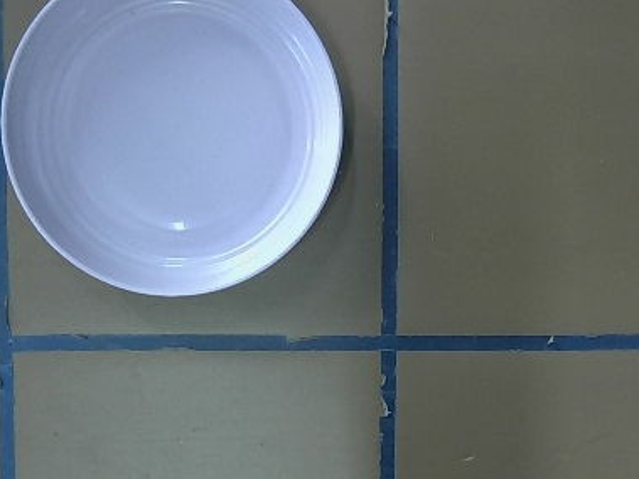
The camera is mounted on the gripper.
In this image, the depth of the spot at [597, 103] is roughly 48.8 centimeters.
From the lens, the spot at [66, 425] is about 49.4 centimeters away.
From the spot at [597, 103] to the spot at [66, 425] it is 39.0 centimeters.
The depth of the spot at [484, 2] is 49.0 centimeters.
The camera's distance to the spot at [449, 252] comes out to 48.9 centimeters.
The distance from the camera to the spot at [73, 139] is 48.7 centimeters.
Straight-line distance, the spot at [226, 343] to the spot at [449, 252]: 15.1 centimeters.
The Euclidean distance from the spot at [73, 139] to the spot at [309, 474] measures 25.5 centimeters.
